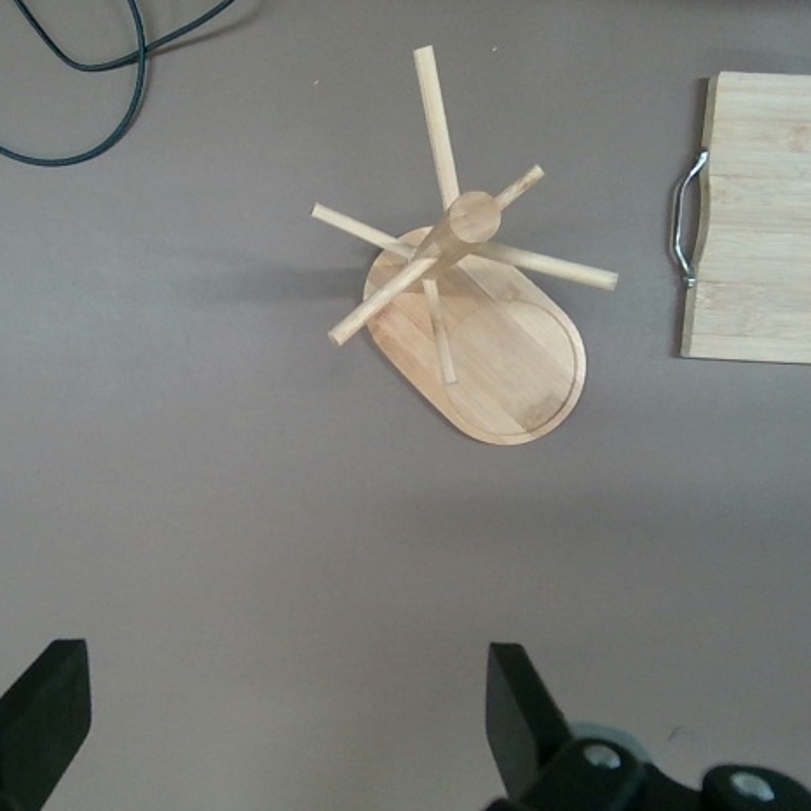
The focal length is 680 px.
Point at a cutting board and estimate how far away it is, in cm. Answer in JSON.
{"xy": [761, 304], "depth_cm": 58.0}
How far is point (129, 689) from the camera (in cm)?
64.5
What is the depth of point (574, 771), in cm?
10.2
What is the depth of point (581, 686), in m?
0.638
